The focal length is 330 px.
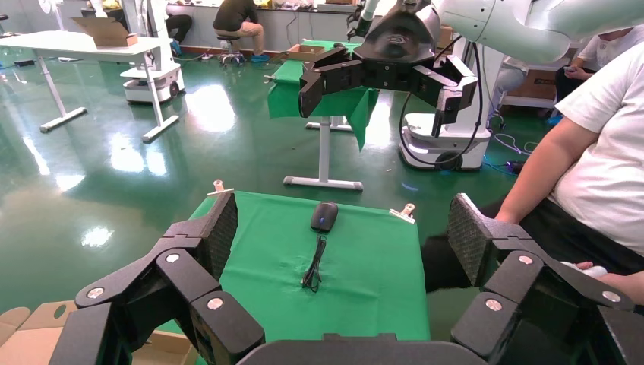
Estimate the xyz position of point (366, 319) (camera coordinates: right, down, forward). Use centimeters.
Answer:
(8.5, 26.0, 64.2)

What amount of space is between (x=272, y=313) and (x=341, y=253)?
0.221m

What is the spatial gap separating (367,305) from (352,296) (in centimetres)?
3.5

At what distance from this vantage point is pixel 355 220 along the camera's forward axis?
2.912 feet

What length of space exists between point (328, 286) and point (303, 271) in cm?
6.7

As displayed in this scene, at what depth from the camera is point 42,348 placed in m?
0.540

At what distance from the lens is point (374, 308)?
2.180 feet

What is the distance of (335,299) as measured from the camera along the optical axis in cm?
67.8

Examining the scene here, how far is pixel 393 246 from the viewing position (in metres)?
0.813

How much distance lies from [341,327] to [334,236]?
0.253 metres

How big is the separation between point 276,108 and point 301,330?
4.695 feet

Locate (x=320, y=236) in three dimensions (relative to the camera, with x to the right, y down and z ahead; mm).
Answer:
(-5, 124, 825)

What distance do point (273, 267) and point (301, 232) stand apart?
13.2cm

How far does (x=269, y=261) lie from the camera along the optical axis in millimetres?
752

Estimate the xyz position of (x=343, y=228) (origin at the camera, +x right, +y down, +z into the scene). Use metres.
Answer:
(0.054, 0.109, 0.858)

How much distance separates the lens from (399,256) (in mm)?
785

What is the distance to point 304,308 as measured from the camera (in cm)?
65.7

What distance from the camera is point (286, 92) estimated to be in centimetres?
179.0
